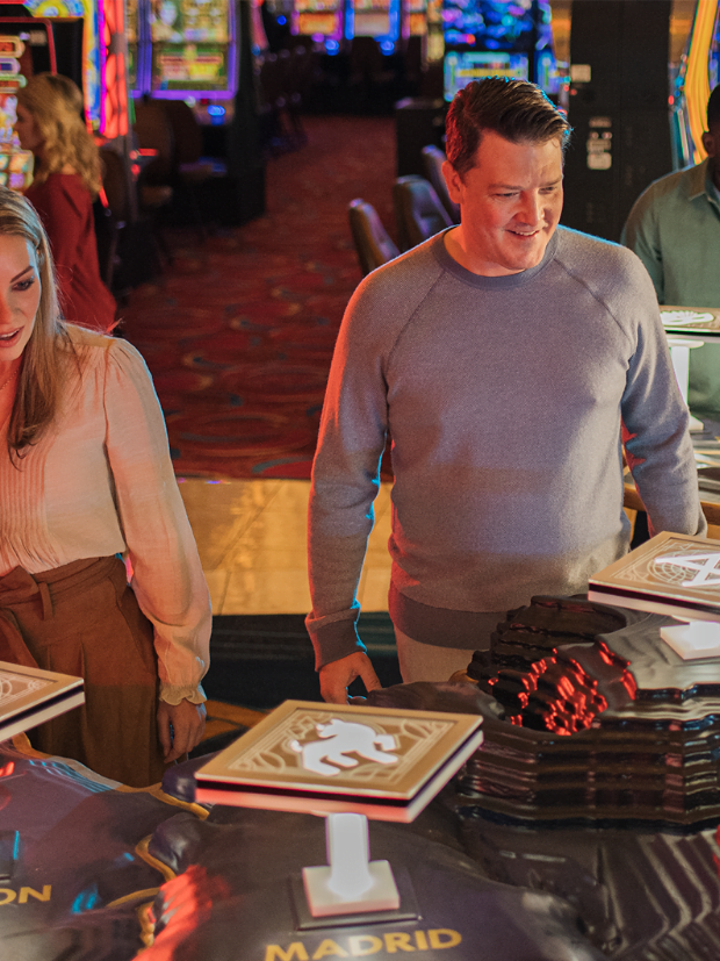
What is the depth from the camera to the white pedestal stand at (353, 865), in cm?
152.6
